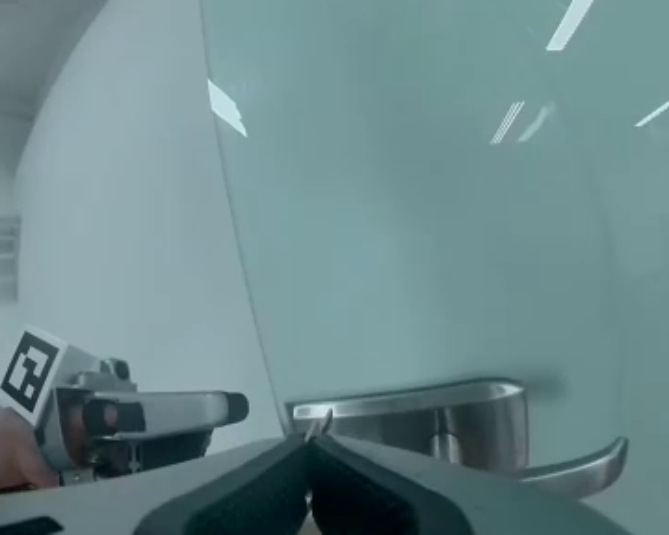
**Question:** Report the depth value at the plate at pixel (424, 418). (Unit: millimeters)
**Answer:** 164 mm

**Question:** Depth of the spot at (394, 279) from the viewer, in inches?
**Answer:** 7.9 in

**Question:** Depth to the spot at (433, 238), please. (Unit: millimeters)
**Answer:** 196 mm

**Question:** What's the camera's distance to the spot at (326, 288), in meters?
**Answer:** 0.209 m

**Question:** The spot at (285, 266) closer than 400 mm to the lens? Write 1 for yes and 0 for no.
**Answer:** 1

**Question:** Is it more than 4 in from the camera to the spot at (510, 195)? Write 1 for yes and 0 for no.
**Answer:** 1

